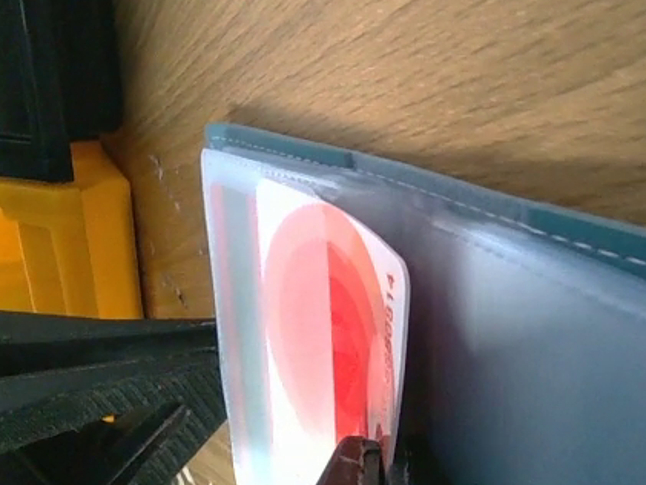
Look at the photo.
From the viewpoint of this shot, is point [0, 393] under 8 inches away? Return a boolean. true
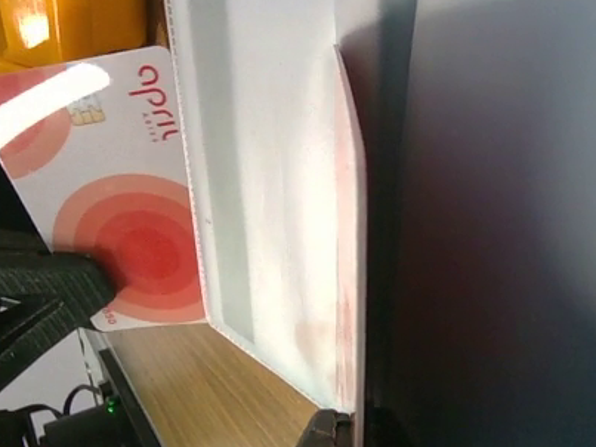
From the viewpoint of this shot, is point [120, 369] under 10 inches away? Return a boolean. false
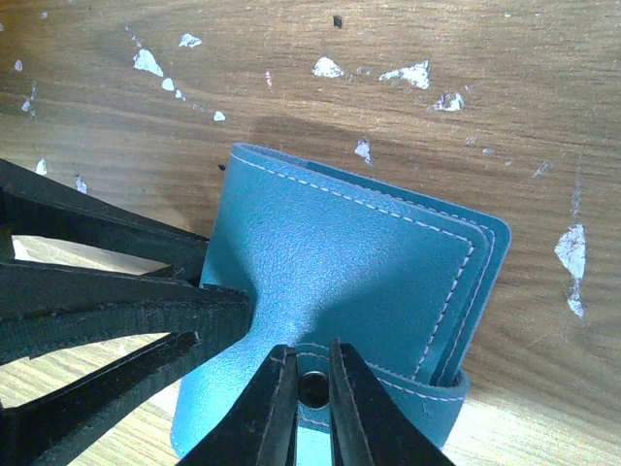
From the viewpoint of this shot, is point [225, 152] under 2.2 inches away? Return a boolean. false
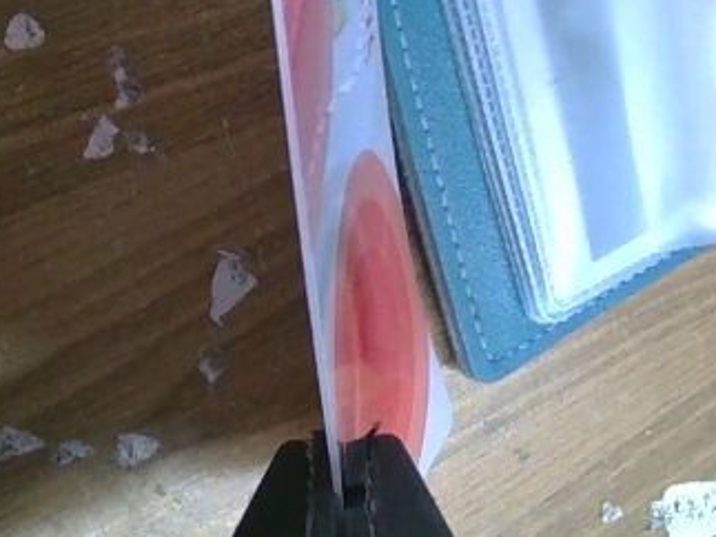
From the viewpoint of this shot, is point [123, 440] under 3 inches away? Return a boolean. false
